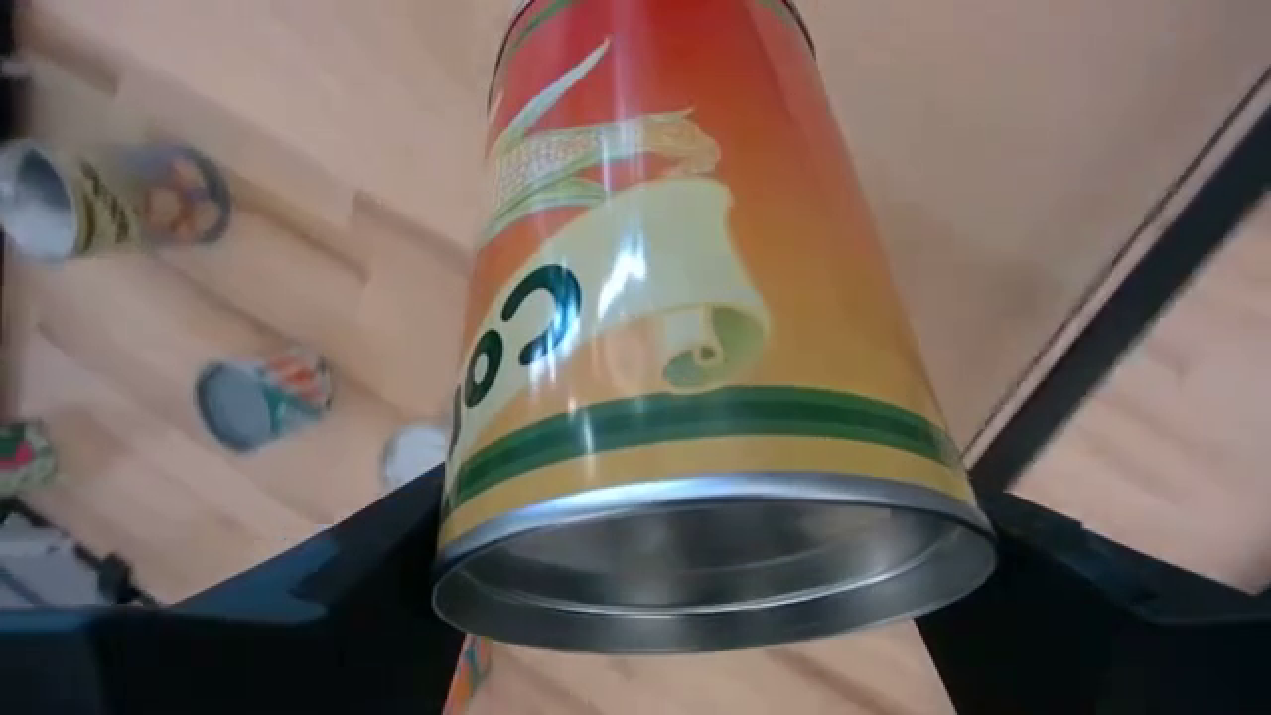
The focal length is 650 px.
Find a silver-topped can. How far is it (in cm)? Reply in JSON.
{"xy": [116, 197], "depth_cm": 37.0}
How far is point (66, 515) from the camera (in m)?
0.621
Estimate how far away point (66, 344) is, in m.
0.551
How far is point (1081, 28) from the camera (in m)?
0.275
